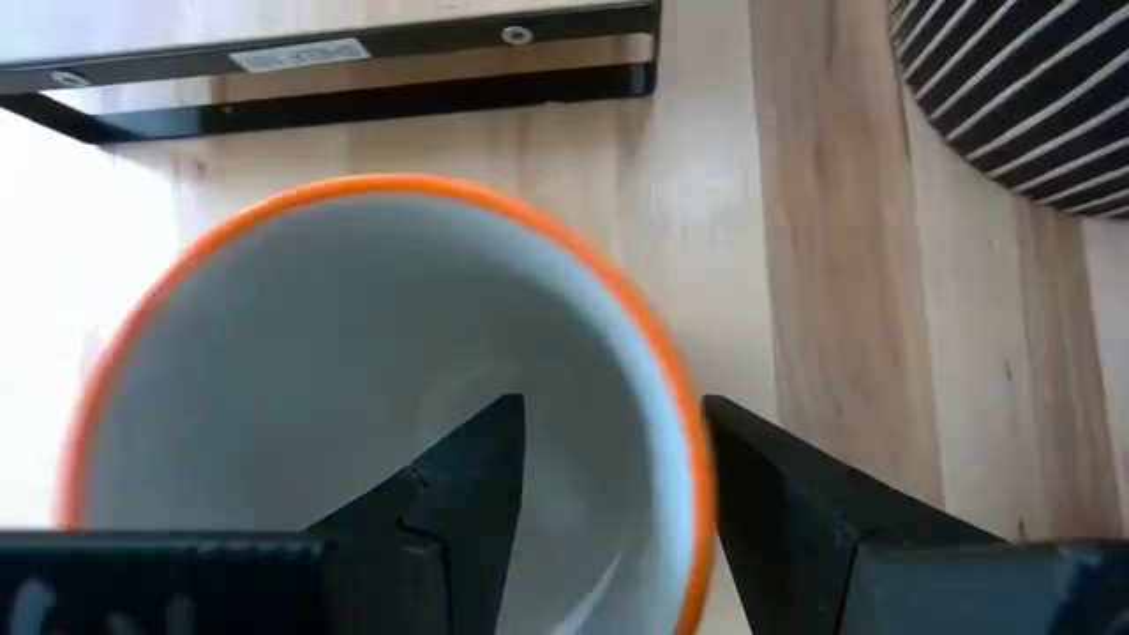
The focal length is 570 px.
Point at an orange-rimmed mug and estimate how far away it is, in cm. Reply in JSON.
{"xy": [244, 387], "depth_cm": 10.3}
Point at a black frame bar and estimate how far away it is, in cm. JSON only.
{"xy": [597, 80], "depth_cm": 18.0}
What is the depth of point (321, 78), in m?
0.184
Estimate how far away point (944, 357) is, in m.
0.163
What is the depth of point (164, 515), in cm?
9.2
